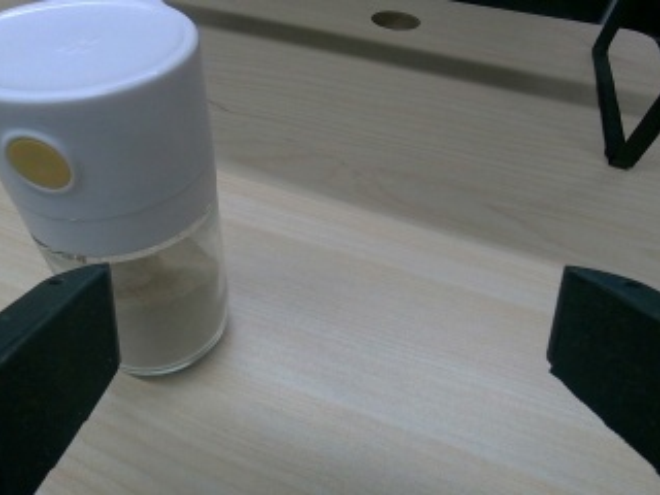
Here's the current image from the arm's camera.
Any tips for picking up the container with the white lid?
Grip it gently around its sides and keep it upright so the contents don't spill.
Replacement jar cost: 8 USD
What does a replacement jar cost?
A replacement jar costs 8 USD.
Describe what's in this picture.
A clear container with a white lid stands on a light wood-grain surface between two dark gripper fingers, with part of a black frame in the back.
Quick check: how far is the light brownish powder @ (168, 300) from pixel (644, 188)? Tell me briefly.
They're about 36.6 cm apart.
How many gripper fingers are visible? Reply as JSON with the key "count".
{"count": 2}
